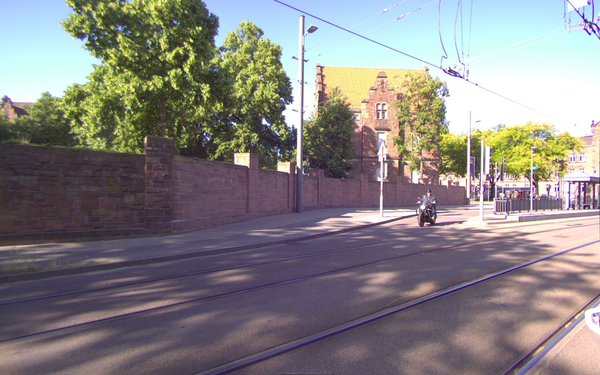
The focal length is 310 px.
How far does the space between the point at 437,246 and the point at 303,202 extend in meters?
11.2

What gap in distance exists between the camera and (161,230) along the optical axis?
353 inches

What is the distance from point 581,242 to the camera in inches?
366

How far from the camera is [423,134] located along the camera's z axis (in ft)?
124

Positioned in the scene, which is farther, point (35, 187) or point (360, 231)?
point (360, 231)

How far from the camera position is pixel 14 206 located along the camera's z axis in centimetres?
728

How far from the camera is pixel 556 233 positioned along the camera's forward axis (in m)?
11.5

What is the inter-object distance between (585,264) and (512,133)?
51.2 meters

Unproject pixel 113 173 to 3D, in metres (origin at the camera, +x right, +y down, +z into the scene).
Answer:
(-5.13, -0.42, 8.37)

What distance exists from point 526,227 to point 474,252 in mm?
7638

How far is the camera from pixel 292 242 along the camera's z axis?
9.02m

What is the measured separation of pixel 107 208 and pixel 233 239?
346 cm

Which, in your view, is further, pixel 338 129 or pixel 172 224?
pixel 338 129

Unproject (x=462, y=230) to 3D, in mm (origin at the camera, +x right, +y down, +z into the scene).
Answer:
(6262, 1523, 11995)

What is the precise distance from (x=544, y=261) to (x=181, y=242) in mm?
8457

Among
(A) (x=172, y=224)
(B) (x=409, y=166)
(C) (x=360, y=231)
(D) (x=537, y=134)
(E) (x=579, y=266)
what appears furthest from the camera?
(D) (x=537, y=134)

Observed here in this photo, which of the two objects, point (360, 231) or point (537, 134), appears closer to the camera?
point (360, 231)

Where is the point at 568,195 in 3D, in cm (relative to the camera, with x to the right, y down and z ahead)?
(2398, 49, 2768)

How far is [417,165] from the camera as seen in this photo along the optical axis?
39.6 m

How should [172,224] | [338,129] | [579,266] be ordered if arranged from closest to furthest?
[579,266], [172,224], [338,129]

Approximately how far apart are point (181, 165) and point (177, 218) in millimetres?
1559

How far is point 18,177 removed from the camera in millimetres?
7311

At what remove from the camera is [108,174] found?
8.31 metres
